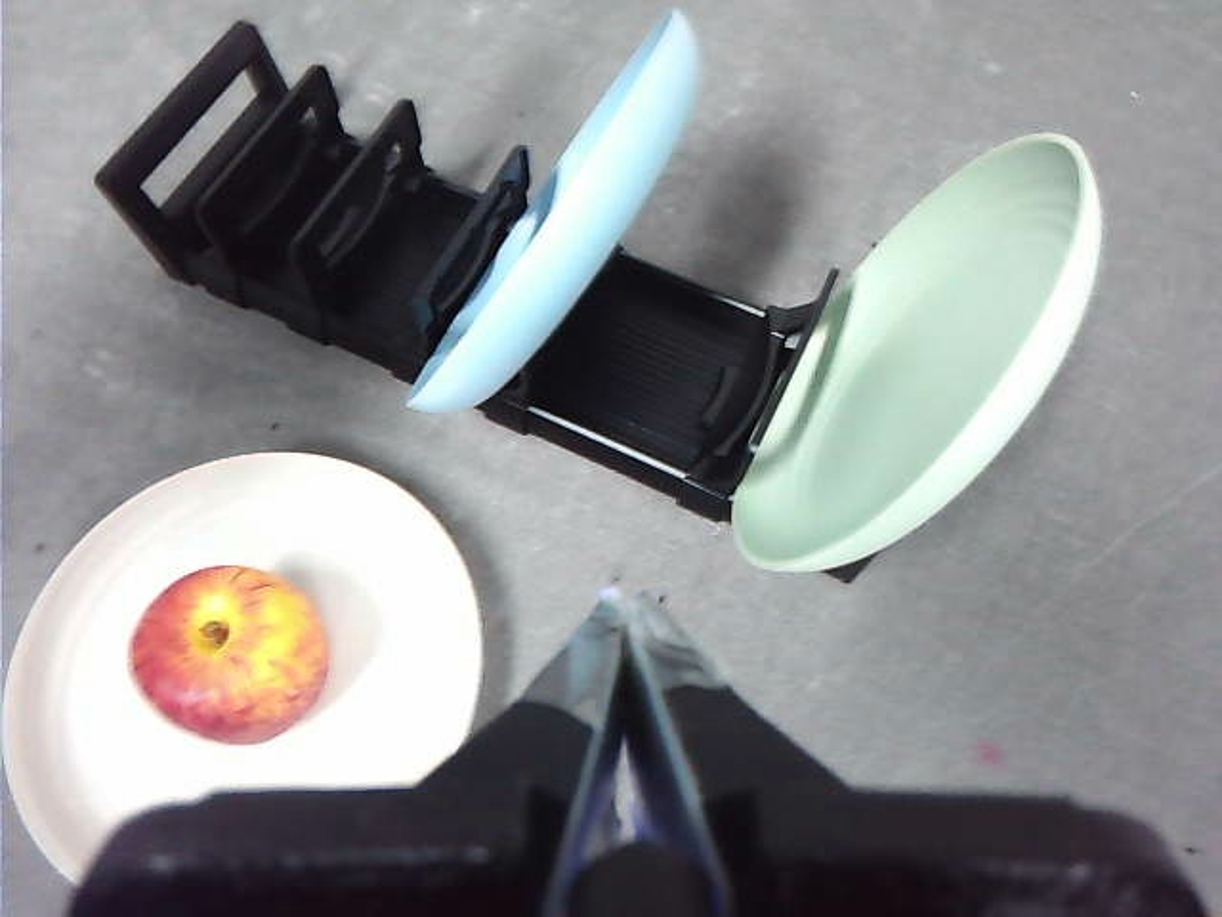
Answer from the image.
Prompt: Was the camera aimed too far right to have the apple at pixel (231, 654) centred? Return JSON.
Response: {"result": "yes"}

Prompt: Imagine arms parked at each side of the frame. Which arm, left or right, would need to stretch less to reach the apple at pixel (231, 654)? Return JSON.
Response: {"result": "left"}

